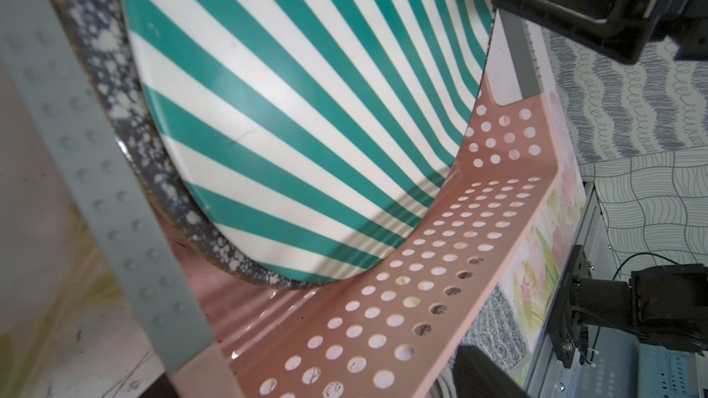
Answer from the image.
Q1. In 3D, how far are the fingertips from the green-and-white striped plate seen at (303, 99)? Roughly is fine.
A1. It's 10 cm.

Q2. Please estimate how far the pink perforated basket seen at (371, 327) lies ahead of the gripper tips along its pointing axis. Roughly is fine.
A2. 4 cm more.

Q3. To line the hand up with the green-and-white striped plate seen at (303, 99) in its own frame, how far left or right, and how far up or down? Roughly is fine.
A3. The gripper should go 1 cm left and 7 cm up.

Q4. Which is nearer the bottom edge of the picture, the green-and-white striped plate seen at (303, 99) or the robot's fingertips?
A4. The robot's fingertips are nearer the bottom of the picture than the green-and-white striped plate seen at (303, 99).

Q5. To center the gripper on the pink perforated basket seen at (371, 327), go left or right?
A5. Looks like right.

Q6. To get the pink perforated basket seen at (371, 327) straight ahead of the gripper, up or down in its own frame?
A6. For pointing at the pink perforated basket seen at (371, 327), the required vertical shift in the gripper frame is down.

